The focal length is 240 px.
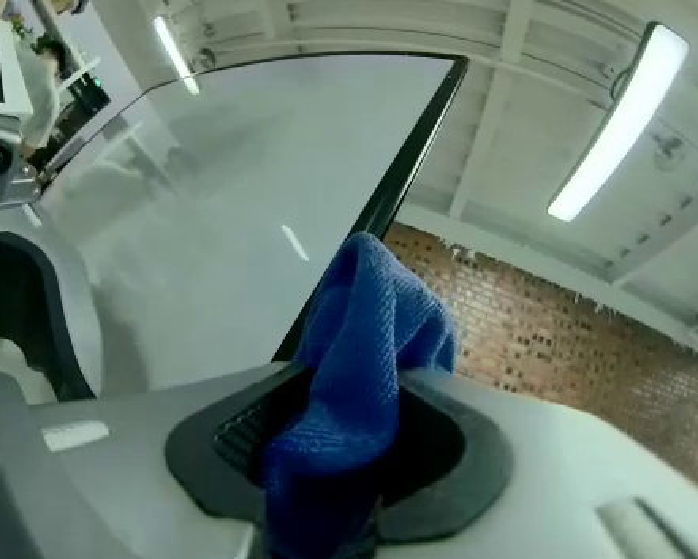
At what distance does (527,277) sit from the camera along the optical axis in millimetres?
1632

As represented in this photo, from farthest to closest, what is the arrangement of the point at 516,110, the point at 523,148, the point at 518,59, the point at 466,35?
1. the point at 523,148
2. the point at 516,110
3. the point at 466,35
4. the point at 518,59

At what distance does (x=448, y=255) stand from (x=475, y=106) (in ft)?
3.49

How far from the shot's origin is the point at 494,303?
1.59 m

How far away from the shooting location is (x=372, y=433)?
78mm

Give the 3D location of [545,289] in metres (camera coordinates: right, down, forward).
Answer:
(1.510, 0.114, 1.581)

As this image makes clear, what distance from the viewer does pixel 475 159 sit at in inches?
52.01

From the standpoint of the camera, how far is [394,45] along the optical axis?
1.04m

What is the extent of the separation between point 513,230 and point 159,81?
13.707 feet

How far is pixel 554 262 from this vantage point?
1628 millimetres

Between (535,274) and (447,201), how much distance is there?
960mm

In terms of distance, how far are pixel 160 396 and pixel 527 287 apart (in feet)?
6.86

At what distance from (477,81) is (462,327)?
1.56 metres

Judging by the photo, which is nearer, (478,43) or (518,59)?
(518,59)

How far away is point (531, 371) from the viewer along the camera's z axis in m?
1.39

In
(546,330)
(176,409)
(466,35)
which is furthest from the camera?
(546,330)

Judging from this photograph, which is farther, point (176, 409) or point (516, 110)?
point (516, 110)

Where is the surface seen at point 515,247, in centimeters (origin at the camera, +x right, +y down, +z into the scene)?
(134.0, -22.2, 171.3)

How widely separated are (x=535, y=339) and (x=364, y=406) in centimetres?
193.7

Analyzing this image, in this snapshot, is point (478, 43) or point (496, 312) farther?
point (496, 312)

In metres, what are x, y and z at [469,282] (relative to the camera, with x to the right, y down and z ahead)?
(0.878, 0.038, 1.666)

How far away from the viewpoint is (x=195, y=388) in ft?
0.24

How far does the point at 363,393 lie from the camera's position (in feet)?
0.27
